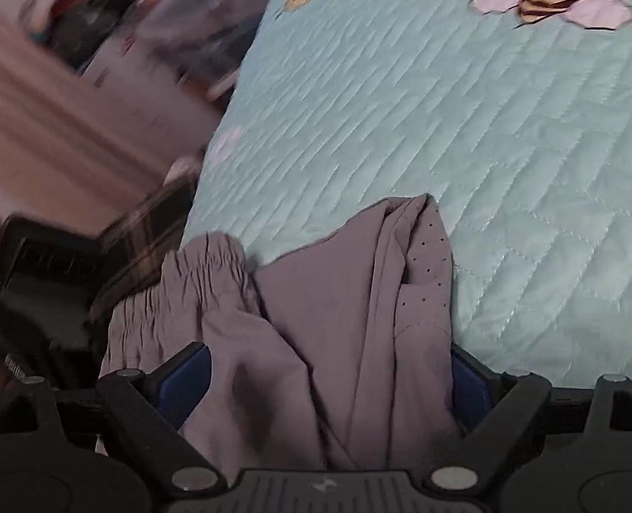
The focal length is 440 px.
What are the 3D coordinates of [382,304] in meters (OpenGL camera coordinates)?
(0.022, -0.016, -0.147)

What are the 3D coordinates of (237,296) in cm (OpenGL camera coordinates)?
(-3.3, -1.7, -18.5)

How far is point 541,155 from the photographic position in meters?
0.157

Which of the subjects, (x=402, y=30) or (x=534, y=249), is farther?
(x=402, y=30)

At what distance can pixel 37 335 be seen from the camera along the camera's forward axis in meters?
0.242

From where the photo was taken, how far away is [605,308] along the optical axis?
0.114 m

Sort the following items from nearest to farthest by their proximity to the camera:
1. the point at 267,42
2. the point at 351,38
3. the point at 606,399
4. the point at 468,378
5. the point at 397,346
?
the point at 606,399 → the point at 468,378 → the point at 397,346 → the point at 351,38 → the point at 267,42

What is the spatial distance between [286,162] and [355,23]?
0.148 meters

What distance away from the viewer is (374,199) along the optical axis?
21.5 cm

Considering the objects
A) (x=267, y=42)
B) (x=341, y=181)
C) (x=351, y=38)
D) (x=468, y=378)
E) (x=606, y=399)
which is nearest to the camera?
(x=606, y=399)

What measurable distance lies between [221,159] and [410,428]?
309 millimetres

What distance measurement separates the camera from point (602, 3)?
6.40 inches

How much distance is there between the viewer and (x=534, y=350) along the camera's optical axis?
0.410 feet

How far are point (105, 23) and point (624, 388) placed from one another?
168.5 cm

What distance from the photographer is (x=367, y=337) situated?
143 millimetres

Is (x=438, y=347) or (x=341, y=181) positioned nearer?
(x=438, y=347)

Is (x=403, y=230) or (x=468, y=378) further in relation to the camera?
(x=403, y=230)

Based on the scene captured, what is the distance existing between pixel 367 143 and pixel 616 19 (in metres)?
0.154

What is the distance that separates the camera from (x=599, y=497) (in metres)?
0.045

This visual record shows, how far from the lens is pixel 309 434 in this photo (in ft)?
0.446

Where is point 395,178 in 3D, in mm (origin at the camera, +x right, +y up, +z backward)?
(38, 38, -211)

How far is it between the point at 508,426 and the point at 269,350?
0.326ft

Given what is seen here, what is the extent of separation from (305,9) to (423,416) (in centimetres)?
46.1
